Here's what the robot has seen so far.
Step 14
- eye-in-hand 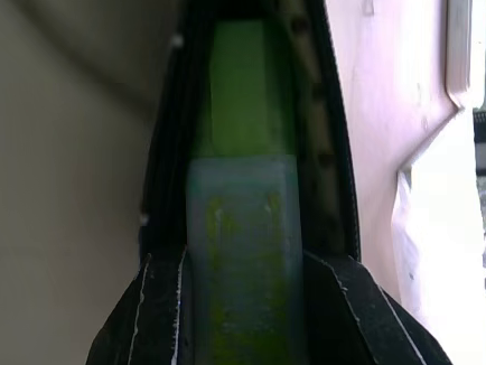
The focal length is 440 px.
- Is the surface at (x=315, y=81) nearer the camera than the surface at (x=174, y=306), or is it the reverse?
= surface at (x=174, y=306)
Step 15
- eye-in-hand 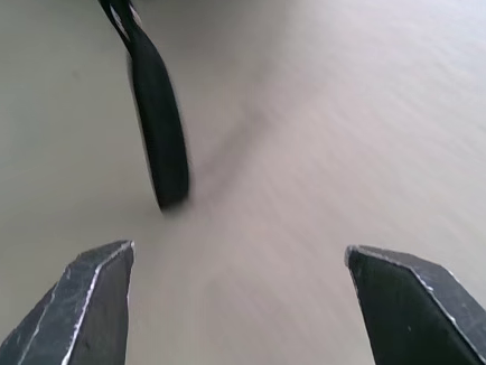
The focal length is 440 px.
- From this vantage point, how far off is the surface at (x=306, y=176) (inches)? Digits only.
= 5.3
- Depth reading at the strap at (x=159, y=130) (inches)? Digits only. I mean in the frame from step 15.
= 4.9
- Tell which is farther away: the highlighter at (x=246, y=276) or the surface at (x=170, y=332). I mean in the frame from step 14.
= highlighter at (x=246, y=276)
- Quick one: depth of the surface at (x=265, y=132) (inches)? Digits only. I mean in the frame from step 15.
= 5.5
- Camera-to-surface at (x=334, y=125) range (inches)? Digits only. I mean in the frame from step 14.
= 3.8
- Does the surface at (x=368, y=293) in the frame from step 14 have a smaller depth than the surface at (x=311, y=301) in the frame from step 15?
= yes
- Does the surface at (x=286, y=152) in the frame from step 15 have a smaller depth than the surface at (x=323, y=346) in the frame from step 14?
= no
